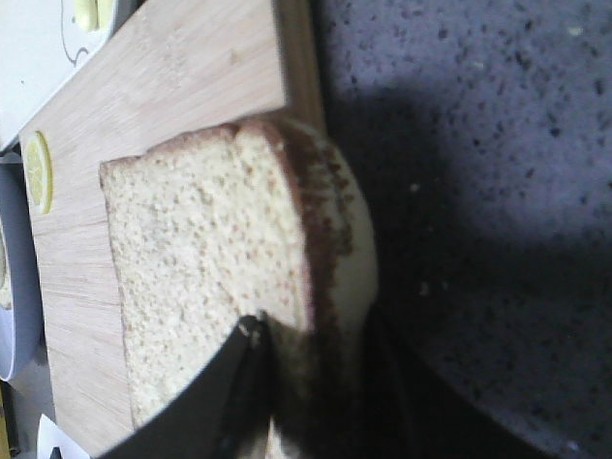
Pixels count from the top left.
1. Along the viewing direction, how far away is the surface at 543,193, in cm? Format: JSON
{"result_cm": 10.6}
2. What depth does the camera see the surface at 371,50 at, in cm? Format: JSON
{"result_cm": 13.7}
3. Give me the depth of the surface at 76,204. Use cm. Format: JSON
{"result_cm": 28.9}
